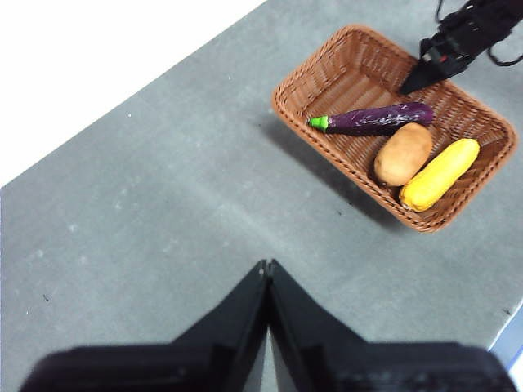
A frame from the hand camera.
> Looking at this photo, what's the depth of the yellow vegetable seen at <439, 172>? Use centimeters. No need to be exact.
The camera is 52 cm from the yellow vegetable seen at <439, 172>.
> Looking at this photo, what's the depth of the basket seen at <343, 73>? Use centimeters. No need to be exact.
The camera is 67 cm from the basket seen at <343, 73>.
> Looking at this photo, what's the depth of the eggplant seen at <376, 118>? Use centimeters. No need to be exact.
The camera is 57 cm from the eggplant seen at <376, 118>.
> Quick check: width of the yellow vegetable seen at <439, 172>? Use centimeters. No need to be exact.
4 cm or so.
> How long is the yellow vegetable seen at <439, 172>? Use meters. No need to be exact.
My estimate is 0.15 m.
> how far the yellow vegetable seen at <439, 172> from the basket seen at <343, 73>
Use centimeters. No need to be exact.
Close to 26 cm.
